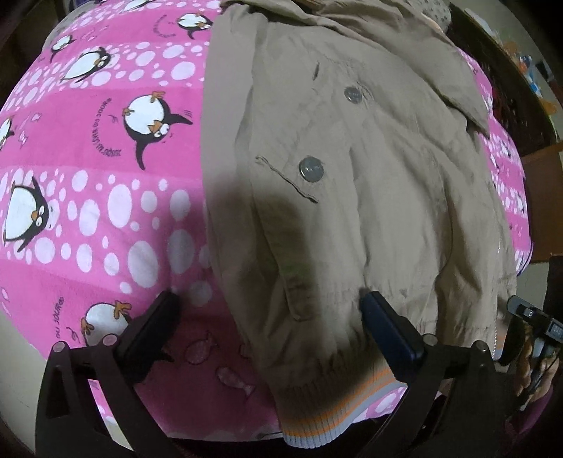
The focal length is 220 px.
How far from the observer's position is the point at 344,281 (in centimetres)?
10.5

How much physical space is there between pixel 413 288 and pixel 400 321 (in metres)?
0.052

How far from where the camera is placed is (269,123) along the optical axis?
0.113 m

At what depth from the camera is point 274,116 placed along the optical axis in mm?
114

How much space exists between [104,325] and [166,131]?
0.397 feet

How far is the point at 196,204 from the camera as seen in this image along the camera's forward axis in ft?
0.360

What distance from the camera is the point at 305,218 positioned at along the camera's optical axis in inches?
4.26

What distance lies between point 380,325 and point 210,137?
134mm

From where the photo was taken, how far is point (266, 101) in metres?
0.115

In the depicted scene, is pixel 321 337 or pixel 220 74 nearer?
pixel 321 337

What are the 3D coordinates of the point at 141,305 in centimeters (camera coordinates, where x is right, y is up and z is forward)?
(-6.9, -4.0, 9.6)

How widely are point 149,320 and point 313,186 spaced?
102 millimetres

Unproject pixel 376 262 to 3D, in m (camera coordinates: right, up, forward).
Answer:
(0.060, -0.018, 0.112)

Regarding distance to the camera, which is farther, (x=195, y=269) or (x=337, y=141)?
(x=337, y=141)

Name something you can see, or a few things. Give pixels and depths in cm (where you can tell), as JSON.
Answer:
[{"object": "beige jacket", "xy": [352, 197]}, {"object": "dark wooden cabinet", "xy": [520, 105]}, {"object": "pink penguin blanket", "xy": [105, 183], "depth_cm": 10.0}, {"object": "grey-and-orange ribbed hem", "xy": [337, 404]}]

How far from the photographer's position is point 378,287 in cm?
11.1

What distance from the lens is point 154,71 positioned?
118mm
